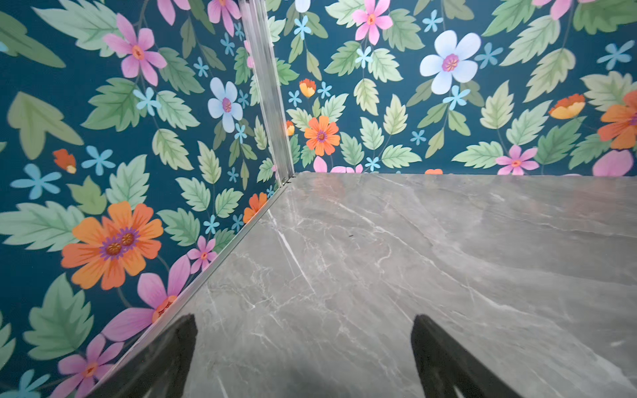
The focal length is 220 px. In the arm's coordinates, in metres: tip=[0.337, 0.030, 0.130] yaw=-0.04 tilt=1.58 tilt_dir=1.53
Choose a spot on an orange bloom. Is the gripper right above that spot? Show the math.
Orange bloom: pixel (118, 245)
Where the gripper would land: below the image
Gap right in the image ~ -0.230 m
Gap up in the image ~ 0.158 m
Image right, in the arm's axes = (cos(yaw), sin(yaw)) = (cos(-0.04), sin(-0.04)) = (0.999, -0.040)
Image up, in the arm's axes = (-sin(yaw), cos(yaw)) = (0.040, 0.999)
Move = gap right * image right + gap up * image up = -0.230 * (0.999, -0.040) + 0.158 * (0.040, 0.999) = (-0.223, 0.167) m
Goal = tip + move = (0.337, 0.030) + (-0.223, 0.167) = (0.114, 0.197) m
Distance to move = sqrt((-0.223)**2 + 0.167**2) = 0.279 m
Lined up (within 0.02 m)? 0.279 >= 0.02, so no
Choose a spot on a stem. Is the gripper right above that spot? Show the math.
Stem: pixel (120, 293)
Where the gripper would land: below the image
Gap right in the image ~ -0.238 m
Gap up in the image ~ 0.137 m
Image right, in the arm's axes = (cos(yaw), sin(yaw)) = (cos(-0.04), sin(-0.04)) = (0.999, -0.040)
Image up, in the arm's axes = (-sin(yaw), cos(yaw)) = (0.040, 0.999)
Move = gap right * image right + gap up * image up = -0.238 * (0.999, -0.040) + 0.137 * (0.040, 0.999) = (-0.232, 0.146) m
Goal = tip + move = (0.337, 0.030) + (-0.232, 0.146) = (0.105, 0.176) m
Distance to move = sqrt((-0.232)**2 + 0.146**2) = 0.274 m
Lined up (within 0.02 m)? 0.274 >= 0.02, so no
